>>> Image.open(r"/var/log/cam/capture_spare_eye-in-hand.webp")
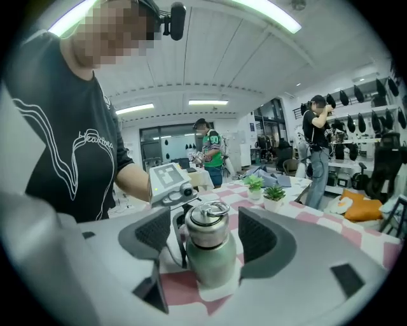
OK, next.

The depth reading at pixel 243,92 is 2.4 metres.
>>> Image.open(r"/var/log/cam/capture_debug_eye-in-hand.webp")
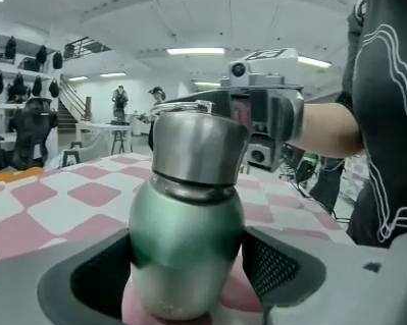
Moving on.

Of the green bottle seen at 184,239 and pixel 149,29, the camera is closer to the green bottle seen at 184,239.
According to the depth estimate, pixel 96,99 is 4.2 metres from the camera.
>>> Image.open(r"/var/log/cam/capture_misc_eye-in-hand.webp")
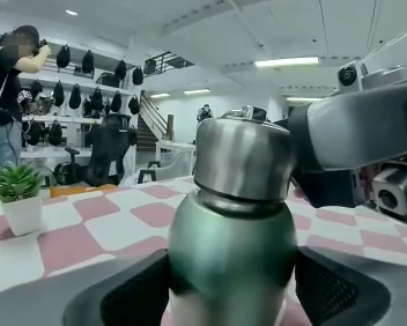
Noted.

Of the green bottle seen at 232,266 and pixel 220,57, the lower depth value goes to the green bottle seen at 232,266.
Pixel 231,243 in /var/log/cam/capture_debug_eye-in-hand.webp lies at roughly 0.1 metres from the camera.
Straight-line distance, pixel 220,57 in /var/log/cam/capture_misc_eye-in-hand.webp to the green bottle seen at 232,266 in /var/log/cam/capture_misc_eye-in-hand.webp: 4.5 metres.
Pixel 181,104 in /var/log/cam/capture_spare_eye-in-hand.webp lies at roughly 3.0 metres from the camera.
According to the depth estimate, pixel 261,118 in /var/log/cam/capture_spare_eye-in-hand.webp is 4.6 metres from the camera.
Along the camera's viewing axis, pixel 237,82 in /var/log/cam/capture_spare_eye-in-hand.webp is 2.1 metres out.
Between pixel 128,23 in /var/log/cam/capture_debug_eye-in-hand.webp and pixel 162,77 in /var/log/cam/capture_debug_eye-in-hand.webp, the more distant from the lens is pixel 162,77 in /var/log/cam/capture_debug_eye-in-hand.webp.
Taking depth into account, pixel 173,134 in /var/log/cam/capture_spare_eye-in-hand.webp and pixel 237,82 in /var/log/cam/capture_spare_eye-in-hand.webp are 3.3 metres apart.
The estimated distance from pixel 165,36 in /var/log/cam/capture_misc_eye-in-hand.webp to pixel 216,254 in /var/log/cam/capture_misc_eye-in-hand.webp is 3.6 metres.
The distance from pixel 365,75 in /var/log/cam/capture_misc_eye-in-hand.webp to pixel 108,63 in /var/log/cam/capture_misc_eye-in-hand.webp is 2.7 metres.
